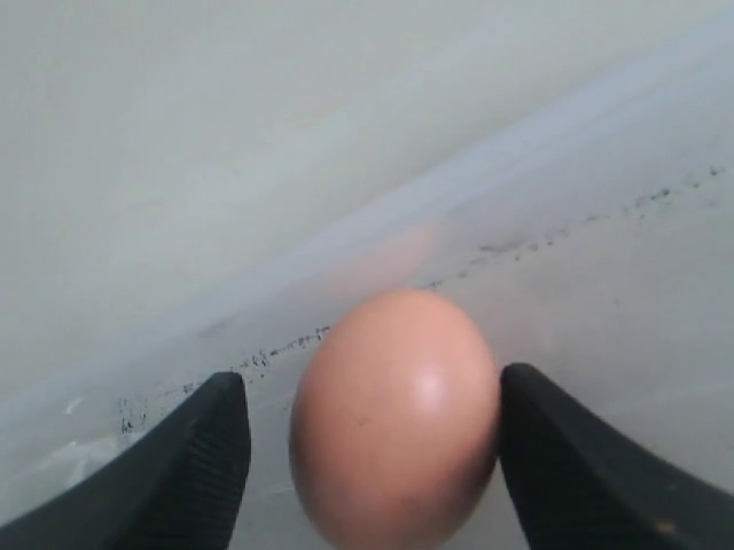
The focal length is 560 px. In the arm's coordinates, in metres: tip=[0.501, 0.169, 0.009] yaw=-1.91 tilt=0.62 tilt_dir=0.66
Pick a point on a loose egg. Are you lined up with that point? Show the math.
Loose egg: pixel (396, 418)
Where the gripper would land if lowered straight down: (372, 411)
Gap right in the picture ≈ 0.011 m
Gap up in the picture ≈ 0.004 m
Picture right, in the arm's axes = (cos(yaw), sin(yaw)) = (cos(-1.91), sin(-1.91)) = (-0.333, -0.943)
Picture up, in the arm's axes = (-sin(yaw), cos(yaw)) = (0.943, -0.333)
Move = gap right * picture right + gap up * picture up = 0.011 * (-0.333, -0.943) + 0.004 * (0.943, -0.333) = (0.000, -0.012) m
New position = tip + move = (0.501, 0.169) + (0.000, -0.012) = (0.501, 0.157) m
Length of the move = sqrt(0.000^2 + (-0.012)^2) = 0.012 m
Lined up (within 0.02 m)? 0.012 < 0.02, so yes
